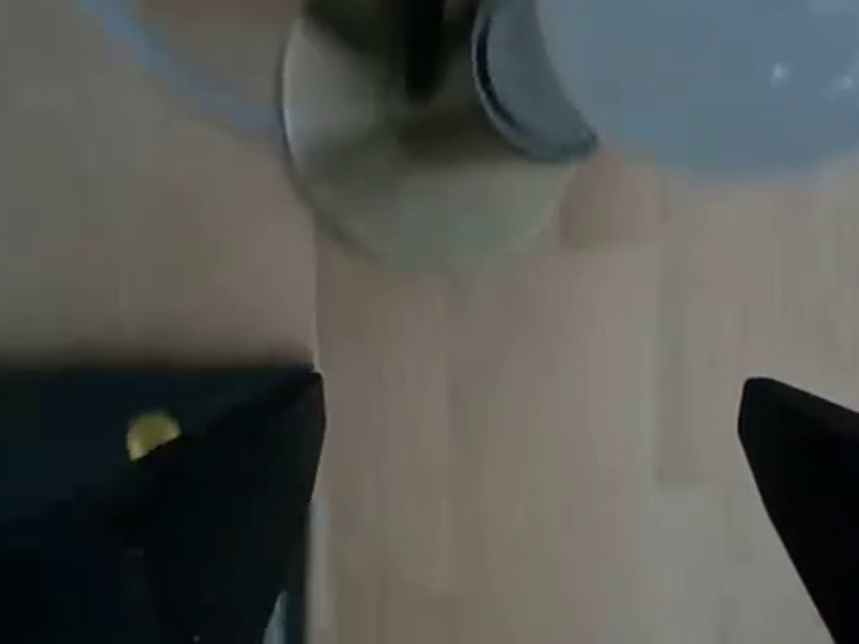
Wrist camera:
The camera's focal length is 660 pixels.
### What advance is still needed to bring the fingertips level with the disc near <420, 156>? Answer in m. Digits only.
0.113

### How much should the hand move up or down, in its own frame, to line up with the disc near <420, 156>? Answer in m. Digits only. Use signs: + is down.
-0.020

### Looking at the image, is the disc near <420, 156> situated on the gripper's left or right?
left

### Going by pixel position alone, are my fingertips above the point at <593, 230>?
No.

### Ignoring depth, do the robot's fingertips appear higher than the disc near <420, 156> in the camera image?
No.

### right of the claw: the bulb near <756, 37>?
Yes.

